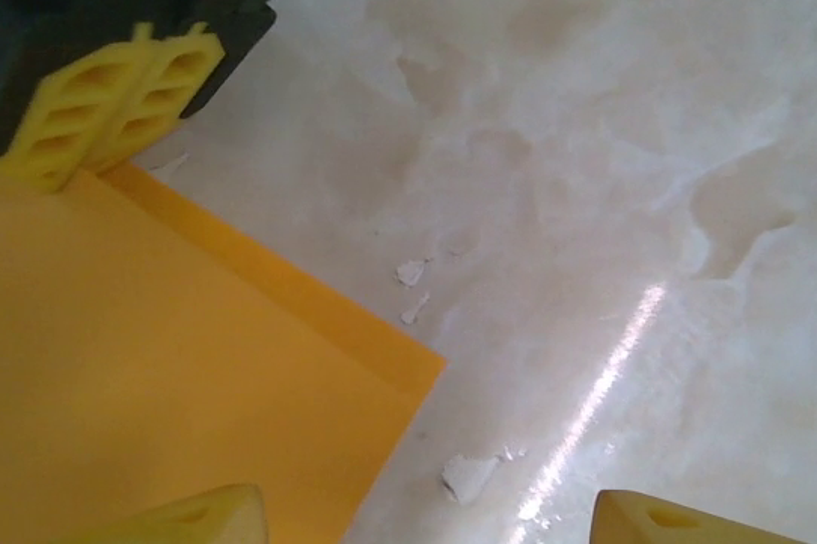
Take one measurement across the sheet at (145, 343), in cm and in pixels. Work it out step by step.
True span ~ 9.1 cm
Edges: (28, 543), (219, 220)
Span in pixels = sqrt((219 - 28)**2 + (543 - 220)**2) = 375 px
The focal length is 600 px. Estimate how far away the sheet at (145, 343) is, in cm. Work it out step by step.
Distance = focal length * true span / span in pixels = 600 * 9.1 / 375 = 14.6 cm
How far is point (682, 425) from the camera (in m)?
0.17
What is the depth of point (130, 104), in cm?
11.7
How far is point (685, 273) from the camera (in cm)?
17.0
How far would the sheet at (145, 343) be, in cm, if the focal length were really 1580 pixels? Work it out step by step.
Distance = focal length * true span / span in pixels = 1580 * 9.1 / 375 = 38.3 cm
